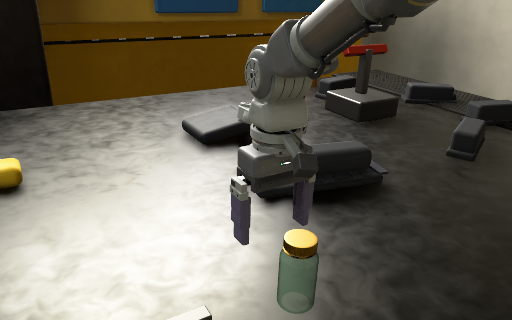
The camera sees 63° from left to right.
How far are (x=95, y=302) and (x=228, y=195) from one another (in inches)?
18.79

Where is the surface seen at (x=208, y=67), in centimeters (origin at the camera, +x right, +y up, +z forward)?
(-35.0, 68.3, 307.9)

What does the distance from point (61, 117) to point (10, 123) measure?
7.27 inches

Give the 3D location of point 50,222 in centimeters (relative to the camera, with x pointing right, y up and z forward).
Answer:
(-49.3, -15.0, 100.1)

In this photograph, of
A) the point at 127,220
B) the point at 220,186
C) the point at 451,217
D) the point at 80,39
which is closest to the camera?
the point at 127,220

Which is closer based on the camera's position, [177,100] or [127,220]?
[127,220]

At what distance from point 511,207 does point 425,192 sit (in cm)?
22.3

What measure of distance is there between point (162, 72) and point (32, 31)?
100.6cm

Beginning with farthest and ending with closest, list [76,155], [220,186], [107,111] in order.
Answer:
[107,111], [76,155], [220,186]

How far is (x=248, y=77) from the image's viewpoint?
0.523 m

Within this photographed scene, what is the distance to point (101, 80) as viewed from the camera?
272.3 centimetres

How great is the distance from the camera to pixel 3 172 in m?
1.123

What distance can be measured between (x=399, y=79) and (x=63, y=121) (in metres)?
1.906

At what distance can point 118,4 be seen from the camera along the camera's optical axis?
2.547 meters

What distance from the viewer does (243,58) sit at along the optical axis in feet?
10.503

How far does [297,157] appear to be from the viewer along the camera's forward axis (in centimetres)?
48.3

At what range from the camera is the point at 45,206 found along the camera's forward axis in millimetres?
1068

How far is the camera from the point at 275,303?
2.547 feet

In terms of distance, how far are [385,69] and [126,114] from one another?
12.553ft

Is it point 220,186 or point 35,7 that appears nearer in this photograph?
point 220,186

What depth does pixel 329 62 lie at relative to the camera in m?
0.436

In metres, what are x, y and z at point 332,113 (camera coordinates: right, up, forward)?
(0.350, 0.213, 1.910)
